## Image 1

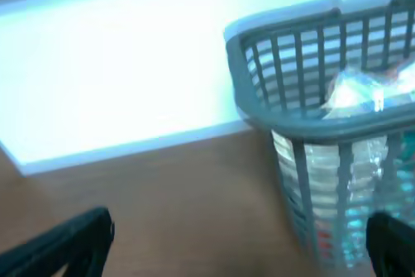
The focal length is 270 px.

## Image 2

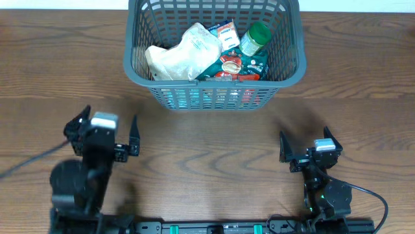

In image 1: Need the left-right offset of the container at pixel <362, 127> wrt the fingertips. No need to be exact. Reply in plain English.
I'd say 7 centimetres right.

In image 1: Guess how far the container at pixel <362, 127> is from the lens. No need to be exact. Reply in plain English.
It's roughly 16 centimetres from the lens.

